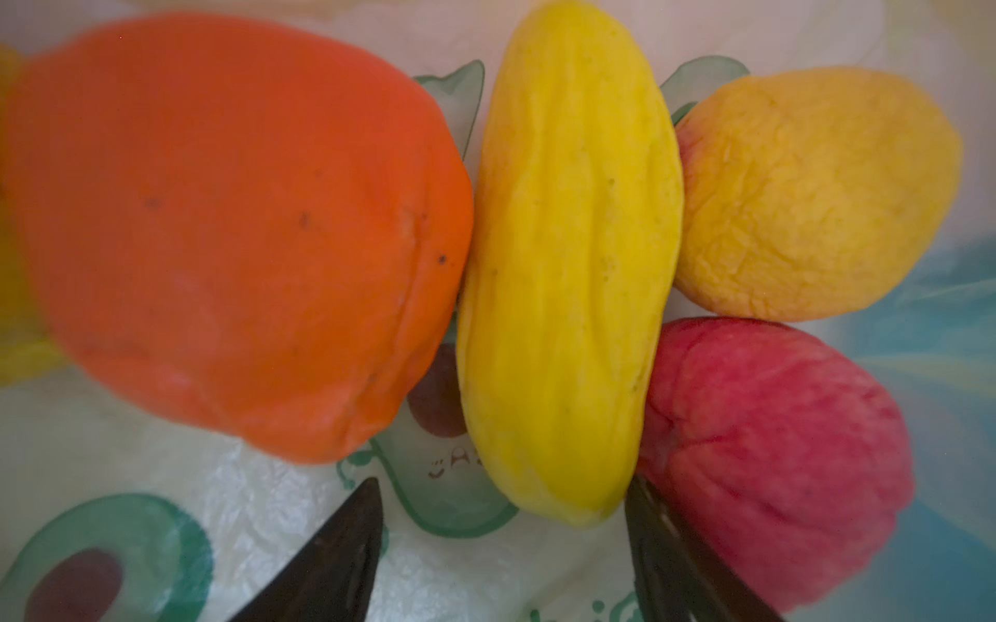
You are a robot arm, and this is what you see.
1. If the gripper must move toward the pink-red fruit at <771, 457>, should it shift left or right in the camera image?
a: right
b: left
a
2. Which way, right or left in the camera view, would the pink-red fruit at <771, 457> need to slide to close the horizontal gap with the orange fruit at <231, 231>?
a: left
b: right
a
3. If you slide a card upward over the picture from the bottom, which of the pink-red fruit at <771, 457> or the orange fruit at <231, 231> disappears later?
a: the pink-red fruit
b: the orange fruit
b
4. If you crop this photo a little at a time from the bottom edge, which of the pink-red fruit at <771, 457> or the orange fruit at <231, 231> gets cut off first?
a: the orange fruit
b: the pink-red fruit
b
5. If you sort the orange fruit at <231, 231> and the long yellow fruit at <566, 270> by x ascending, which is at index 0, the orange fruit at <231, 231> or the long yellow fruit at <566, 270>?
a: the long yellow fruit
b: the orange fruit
b
